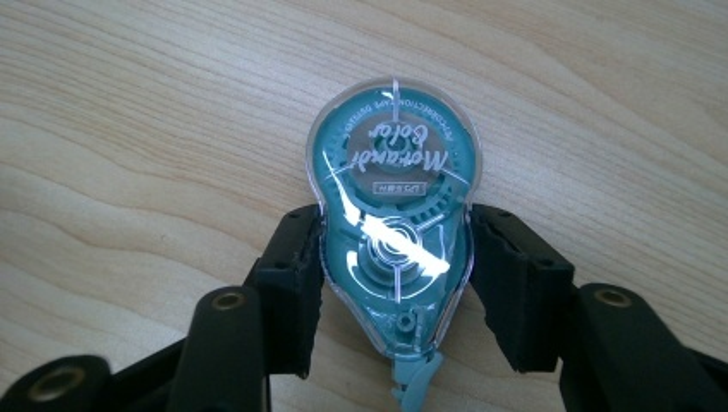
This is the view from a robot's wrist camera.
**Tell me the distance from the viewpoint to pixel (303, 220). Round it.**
0.09 metres

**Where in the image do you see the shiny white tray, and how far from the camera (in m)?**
no shiny white tray visible

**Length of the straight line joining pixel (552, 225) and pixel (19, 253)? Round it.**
0.18 metres

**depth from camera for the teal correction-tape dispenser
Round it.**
0.09 metres

